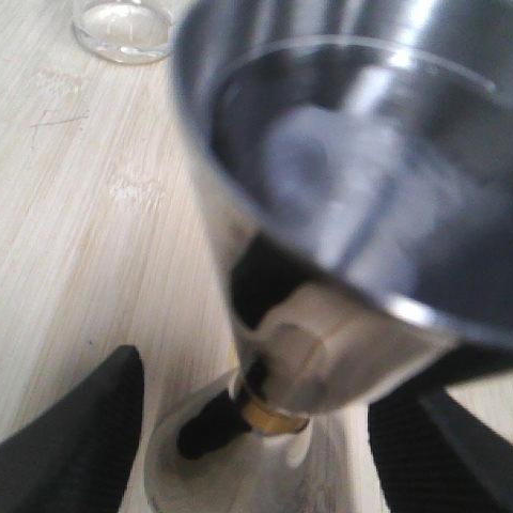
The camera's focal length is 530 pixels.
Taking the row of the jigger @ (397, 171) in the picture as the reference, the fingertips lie below it.
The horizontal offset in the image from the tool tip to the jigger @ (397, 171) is 2.6 centimetres to the right.
